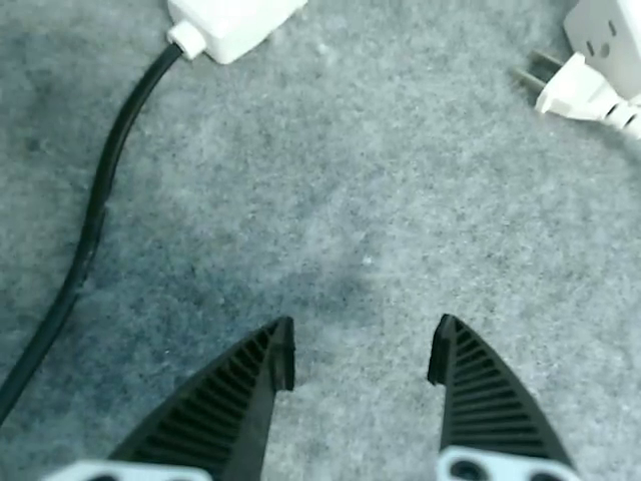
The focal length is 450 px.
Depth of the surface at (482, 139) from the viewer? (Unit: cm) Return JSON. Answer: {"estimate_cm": 17.8}
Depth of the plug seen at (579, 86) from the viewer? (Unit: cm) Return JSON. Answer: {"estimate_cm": 17.5}
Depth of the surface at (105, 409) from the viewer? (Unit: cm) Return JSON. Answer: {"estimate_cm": 14.0}
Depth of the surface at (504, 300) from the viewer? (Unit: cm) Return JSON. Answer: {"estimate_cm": 16.5}
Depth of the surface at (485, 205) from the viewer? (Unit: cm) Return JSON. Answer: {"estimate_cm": 17.2}
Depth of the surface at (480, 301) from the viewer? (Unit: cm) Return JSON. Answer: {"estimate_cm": 16.4}
